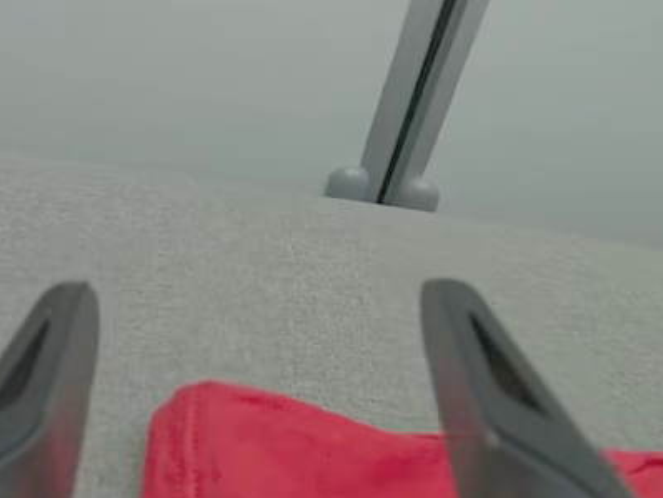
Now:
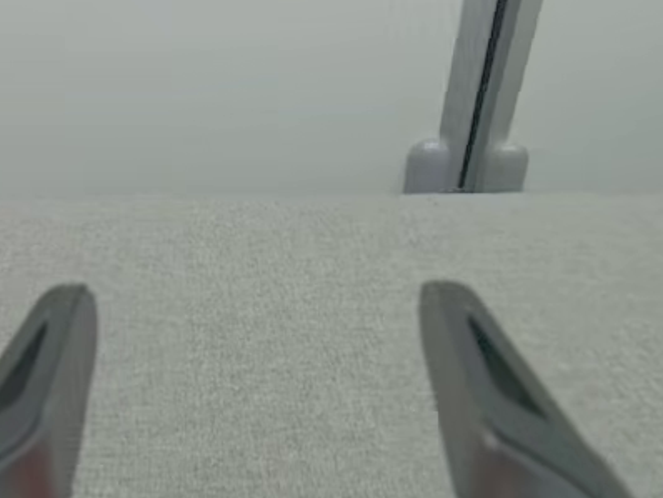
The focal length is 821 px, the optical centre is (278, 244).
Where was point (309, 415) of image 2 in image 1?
[193, 347]
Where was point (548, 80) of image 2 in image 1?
[466, 128]
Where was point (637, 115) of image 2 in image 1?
[542, 174]
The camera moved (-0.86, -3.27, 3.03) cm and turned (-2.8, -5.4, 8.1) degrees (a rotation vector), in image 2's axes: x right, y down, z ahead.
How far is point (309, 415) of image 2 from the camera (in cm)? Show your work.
In image 1: (193, 347)
Lens distortion: small
With the camera's turn undone = (193, 347) rotated by (2.8, 5.4, -8.1) degrees = (283, 312)
Parallax in y = 312 - 415 = -103 px
Pixels from centre = 312 - 244 = 68 px
Depth = (focal length · move down - pixels from centre · move ahead) / parallax = (821 · (-3.27) - 68 · 3.03) / (-103) = (-2684.67 - 206.04) / (-103) = -2890.71 / (-103) = 28.1 cm
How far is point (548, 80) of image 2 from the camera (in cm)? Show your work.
In image 1: (466, 128)
Lens distortion: small
With the camera's turn undone = (466, 128) rotated by (2.8, 5.4, -8.1) degrees = (529, 51)
Parallax in y = 51 - 80 = -29 px
Pixels from centre = 51 - 244 = -193 px
Depth = (focal length · move down - pixels from centre · move ahead) / parallax = (821 · (-3.27) - (-193) · 3.03) / (-29) = (-2684.67 - (-584.79)) / (-29) = -2099.88 / (-29) = 72.4 cm
